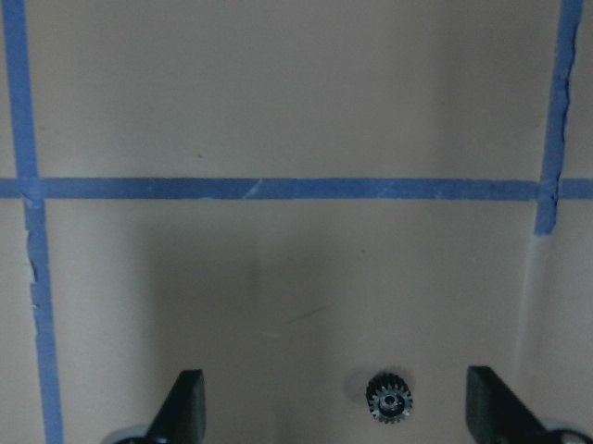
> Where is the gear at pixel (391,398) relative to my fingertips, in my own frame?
Right 33 mm, down 36 mm and forward 51 mm.
